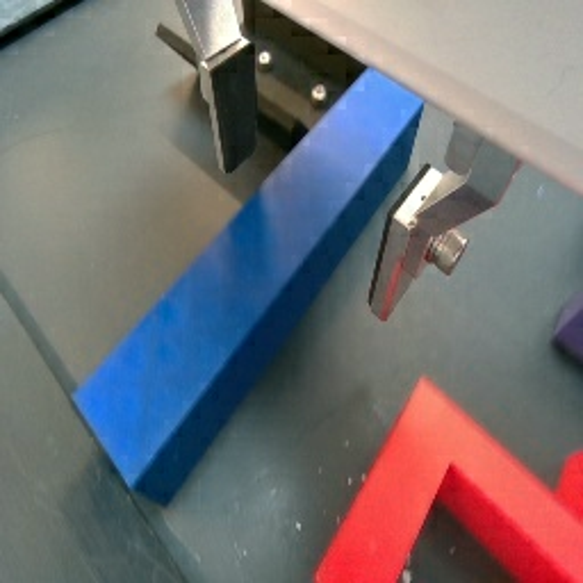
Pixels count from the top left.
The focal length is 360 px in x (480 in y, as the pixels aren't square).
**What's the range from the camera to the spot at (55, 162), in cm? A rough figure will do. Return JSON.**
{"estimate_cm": 24}

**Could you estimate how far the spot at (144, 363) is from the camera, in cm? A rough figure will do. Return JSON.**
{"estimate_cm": 14}

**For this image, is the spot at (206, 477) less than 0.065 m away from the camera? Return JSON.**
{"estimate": false}

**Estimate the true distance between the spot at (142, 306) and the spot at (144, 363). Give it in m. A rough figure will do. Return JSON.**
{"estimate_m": 0.06}

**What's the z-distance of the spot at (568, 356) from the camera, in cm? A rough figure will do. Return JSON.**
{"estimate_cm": 17}

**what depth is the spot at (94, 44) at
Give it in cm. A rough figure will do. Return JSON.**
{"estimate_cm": 29}

